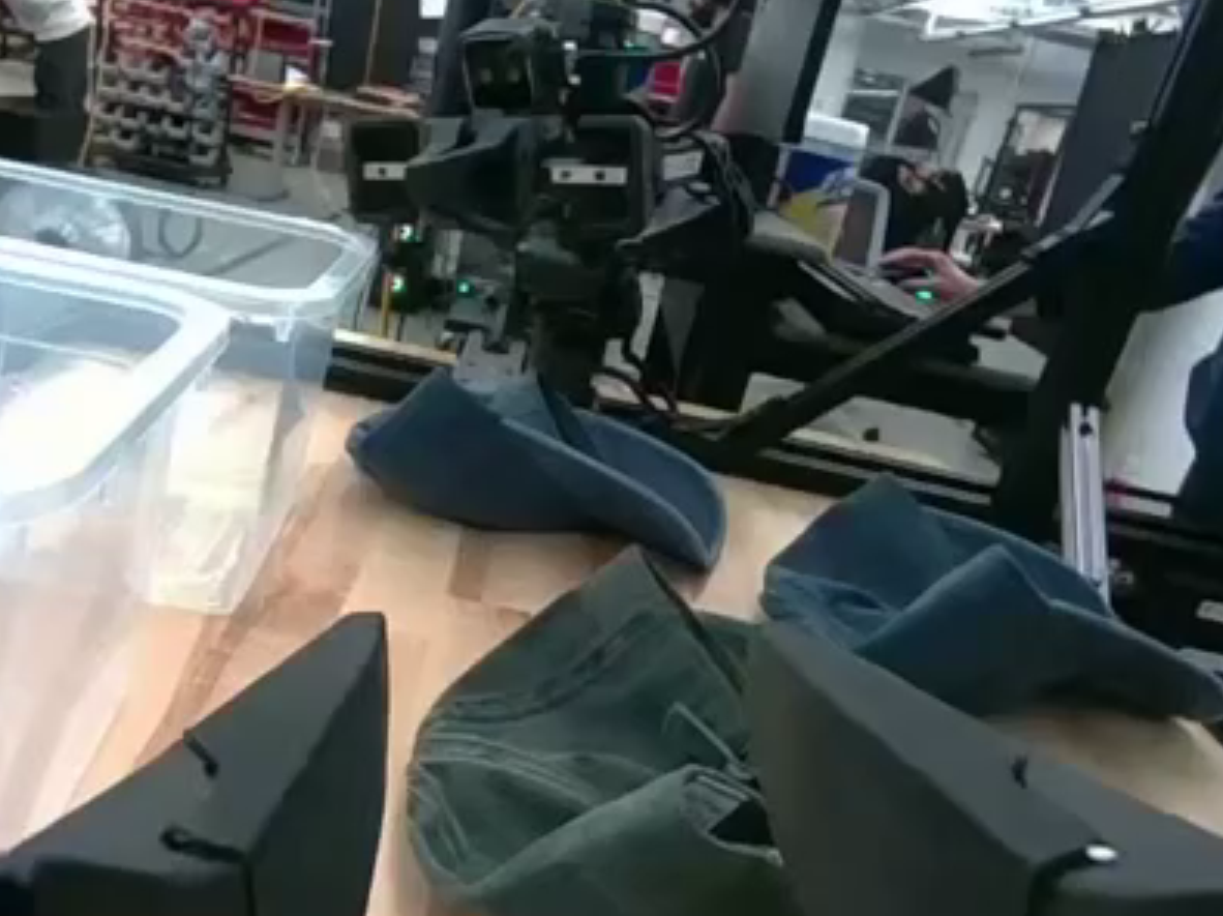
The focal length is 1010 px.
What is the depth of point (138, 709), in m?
0.35
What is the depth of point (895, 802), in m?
0.08
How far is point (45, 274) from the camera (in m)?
0.35
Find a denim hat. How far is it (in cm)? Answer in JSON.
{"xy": [498, 461], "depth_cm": 52.4}
